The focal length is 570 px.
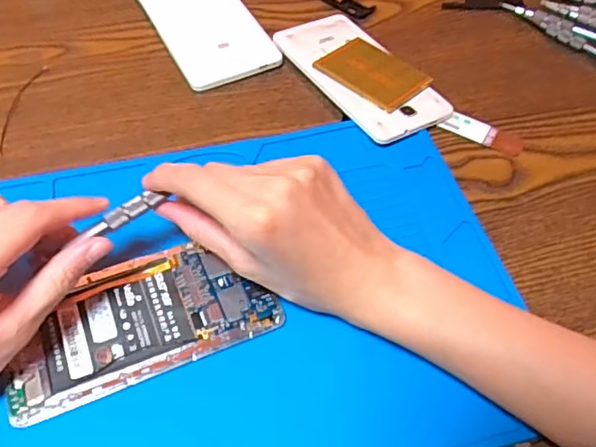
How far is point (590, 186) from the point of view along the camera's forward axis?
1.253 feet

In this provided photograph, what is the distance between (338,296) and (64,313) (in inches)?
5.82

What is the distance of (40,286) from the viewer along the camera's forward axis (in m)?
0.265

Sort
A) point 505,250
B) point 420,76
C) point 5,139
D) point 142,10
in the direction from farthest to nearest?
point 142,10 → point 420,76 → point 5,139 → point 505,250

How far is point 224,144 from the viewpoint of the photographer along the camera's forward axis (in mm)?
392

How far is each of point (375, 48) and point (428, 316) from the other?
247 mm

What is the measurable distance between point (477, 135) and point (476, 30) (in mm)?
132

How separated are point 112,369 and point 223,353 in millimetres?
56

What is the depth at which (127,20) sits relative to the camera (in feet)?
1.556

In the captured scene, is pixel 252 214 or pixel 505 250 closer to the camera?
pixel 252 214

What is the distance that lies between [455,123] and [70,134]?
273mm

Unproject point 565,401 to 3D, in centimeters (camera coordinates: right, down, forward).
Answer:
(12.0, 8.0, 25.4)

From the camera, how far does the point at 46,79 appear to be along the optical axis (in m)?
0.425

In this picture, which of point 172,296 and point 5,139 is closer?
point 172,296

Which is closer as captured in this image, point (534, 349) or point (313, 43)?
point (534, 349)

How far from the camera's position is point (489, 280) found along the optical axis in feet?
1.080

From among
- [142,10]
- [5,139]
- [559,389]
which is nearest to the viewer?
[559,389]

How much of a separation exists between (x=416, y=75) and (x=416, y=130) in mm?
54

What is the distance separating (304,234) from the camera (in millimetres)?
266

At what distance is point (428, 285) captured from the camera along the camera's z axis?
0.942 feet

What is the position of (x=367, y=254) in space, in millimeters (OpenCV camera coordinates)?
(35, 16, 289)

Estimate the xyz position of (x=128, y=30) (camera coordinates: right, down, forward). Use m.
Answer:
(-0.138, -0.157, 0.464)

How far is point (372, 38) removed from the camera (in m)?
0.460
